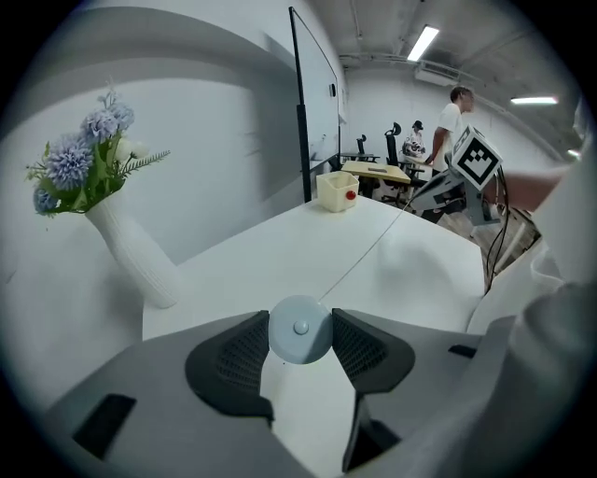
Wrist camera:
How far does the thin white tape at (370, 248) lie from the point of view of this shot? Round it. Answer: 12 inches
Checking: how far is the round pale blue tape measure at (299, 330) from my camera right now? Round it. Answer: 3 inches
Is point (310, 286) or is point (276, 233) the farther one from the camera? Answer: point (276, 233)
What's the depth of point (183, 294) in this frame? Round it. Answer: 10 inches
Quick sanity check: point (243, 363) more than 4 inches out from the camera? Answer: nope
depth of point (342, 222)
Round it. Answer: 16 inches
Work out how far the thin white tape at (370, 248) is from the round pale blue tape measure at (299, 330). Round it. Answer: 11 inches
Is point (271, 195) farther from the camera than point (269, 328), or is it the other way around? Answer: point (271, 195)
